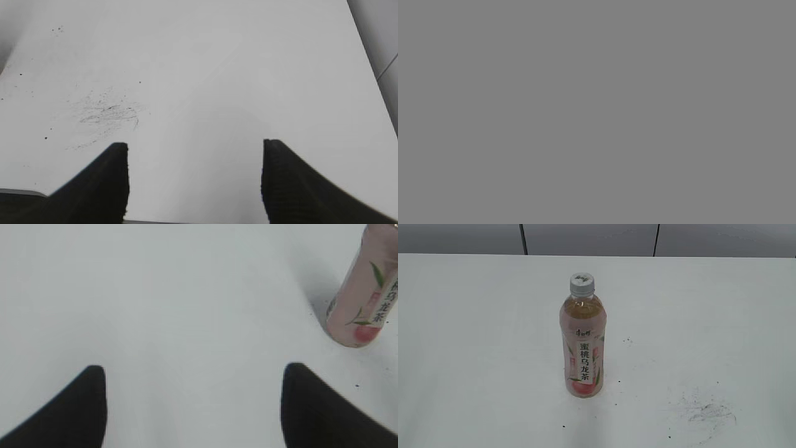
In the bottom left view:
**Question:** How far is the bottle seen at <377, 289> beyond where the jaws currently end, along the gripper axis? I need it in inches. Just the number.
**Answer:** 10.7

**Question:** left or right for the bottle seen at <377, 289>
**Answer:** right

